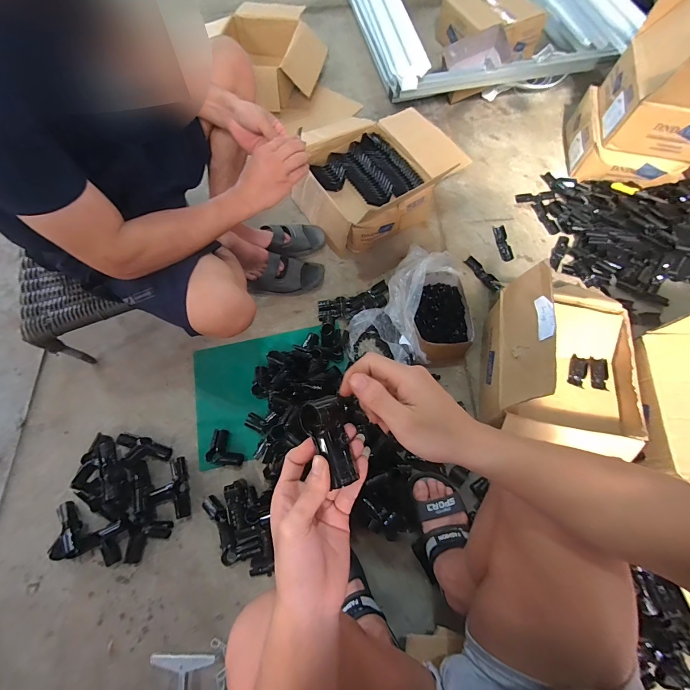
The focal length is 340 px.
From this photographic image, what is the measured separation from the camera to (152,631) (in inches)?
26.17

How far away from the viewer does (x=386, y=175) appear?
3.338 feet

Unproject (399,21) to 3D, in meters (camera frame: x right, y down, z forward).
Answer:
(0.176, -1.057, 1.142)

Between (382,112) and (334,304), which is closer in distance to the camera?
(334,304)

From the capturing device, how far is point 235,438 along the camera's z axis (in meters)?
0.808

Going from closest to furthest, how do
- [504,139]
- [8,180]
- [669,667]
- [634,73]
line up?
[8,180] < [669,667] < [634,73] < [504,139]

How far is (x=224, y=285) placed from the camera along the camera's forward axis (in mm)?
589

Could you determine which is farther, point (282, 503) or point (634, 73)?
point (634, 73)

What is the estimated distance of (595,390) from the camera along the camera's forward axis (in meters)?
0.769

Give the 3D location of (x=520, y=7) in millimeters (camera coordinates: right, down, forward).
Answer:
(702, -1348, 1410)

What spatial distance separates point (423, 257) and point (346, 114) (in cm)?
74.1

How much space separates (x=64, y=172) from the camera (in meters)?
0.484

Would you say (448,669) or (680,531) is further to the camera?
(448,669)

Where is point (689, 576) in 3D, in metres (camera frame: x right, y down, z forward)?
(0.288, 0.194, 0.286)

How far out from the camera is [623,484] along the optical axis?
0.294 m

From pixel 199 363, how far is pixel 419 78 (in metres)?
1.099

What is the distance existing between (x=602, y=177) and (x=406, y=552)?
1218 mm

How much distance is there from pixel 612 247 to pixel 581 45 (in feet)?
2.945

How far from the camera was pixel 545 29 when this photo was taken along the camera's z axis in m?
1.393

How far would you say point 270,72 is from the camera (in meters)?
1.180

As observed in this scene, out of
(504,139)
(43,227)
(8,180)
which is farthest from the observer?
(504,139)

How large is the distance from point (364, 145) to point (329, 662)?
1200mm

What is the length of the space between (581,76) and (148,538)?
1967 millimetres
